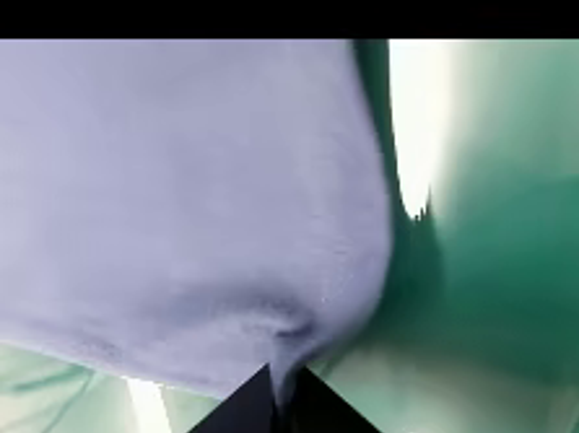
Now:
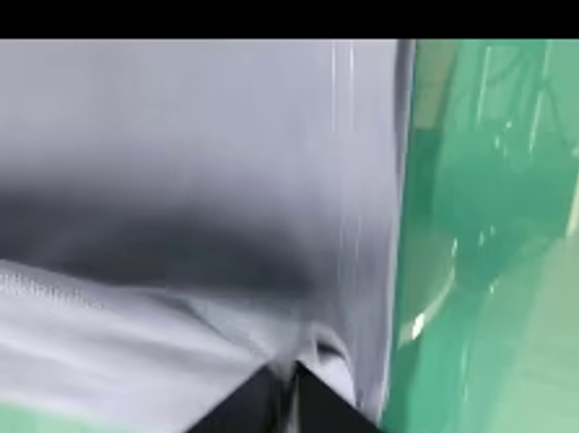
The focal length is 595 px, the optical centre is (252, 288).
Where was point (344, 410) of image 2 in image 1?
on the gripper
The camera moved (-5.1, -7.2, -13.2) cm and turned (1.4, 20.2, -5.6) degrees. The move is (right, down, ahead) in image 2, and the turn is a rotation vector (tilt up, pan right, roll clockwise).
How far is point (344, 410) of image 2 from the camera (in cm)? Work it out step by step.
In image 1: it moves with the camera, so can't triangulate
Depth ≈ 13.3 cm
